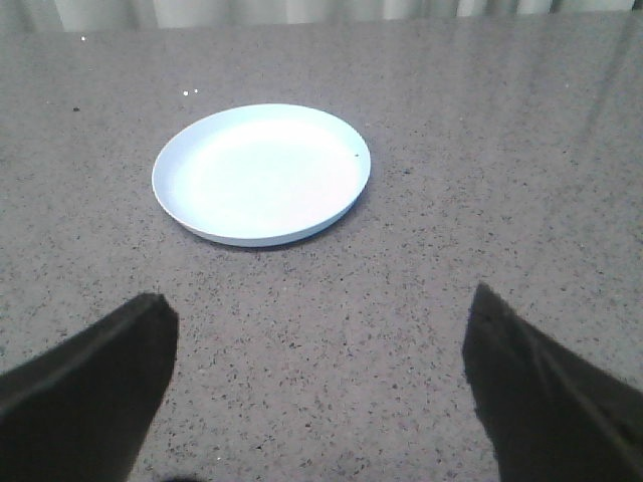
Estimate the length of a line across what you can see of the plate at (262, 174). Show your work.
Physical span ≈ 18.3 cm
Edge pixels: (152, 175), (370, 175)
Apparent span = 370 - 152 = 218 px
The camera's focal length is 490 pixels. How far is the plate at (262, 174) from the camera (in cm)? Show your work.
Depth = focal length · physical span / apparent span = 490 · 18.3 / 218 = 41.1 cm
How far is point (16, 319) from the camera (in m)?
0.338
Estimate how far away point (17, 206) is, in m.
0.424
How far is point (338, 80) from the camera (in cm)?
56.6
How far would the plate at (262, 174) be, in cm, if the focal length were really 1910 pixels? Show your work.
Depth = focal length · physical span / apparent span = 1910 · 18.3 / 218 = 160.3 cm
